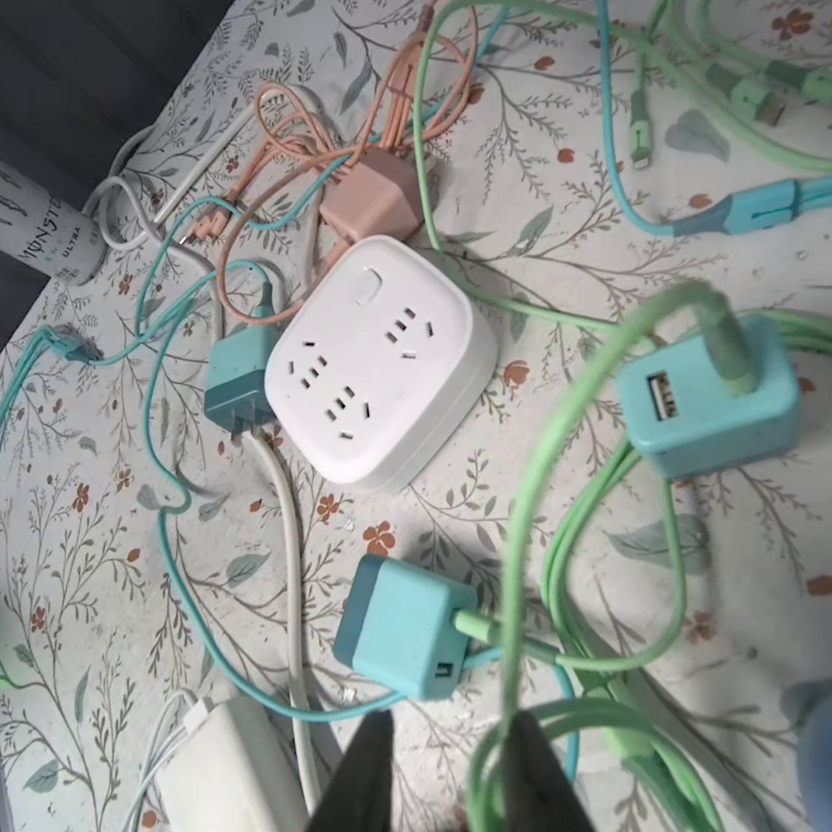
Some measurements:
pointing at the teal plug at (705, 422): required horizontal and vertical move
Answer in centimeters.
right by 6.5, up by 3.3
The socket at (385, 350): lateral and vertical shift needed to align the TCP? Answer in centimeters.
left by 2.6, up by 1.8
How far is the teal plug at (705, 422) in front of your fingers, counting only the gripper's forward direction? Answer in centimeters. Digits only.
5.6
